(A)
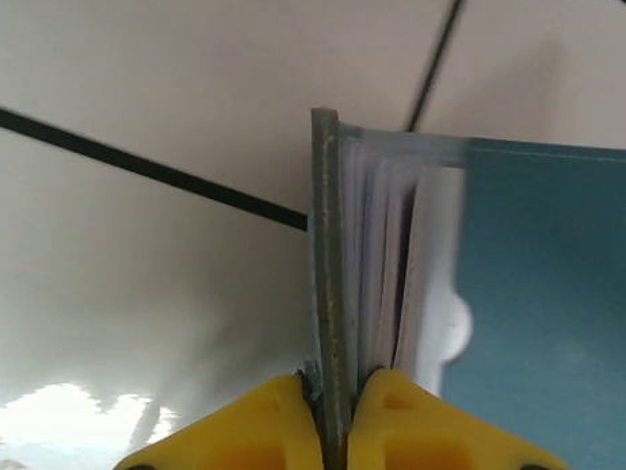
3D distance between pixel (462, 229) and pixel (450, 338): 2.9 centimeters
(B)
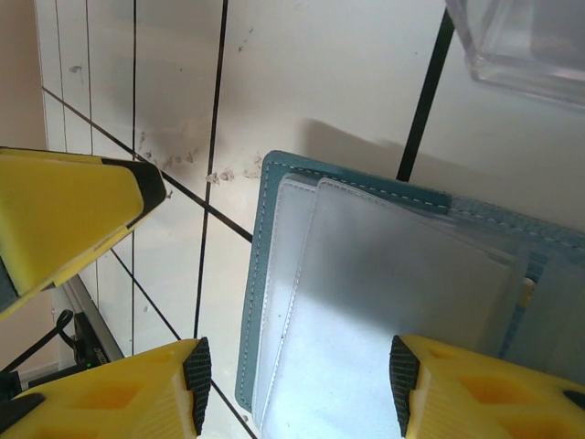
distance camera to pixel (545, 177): 7.5 centimeters
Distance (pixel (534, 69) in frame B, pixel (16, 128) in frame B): 61.9 centimeters
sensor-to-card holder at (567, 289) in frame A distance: 13.7 centimeters
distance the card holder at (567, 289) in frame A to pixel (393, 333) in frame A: 5.0 centimeters
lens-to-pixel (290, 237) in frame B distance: 11.0 centimeters
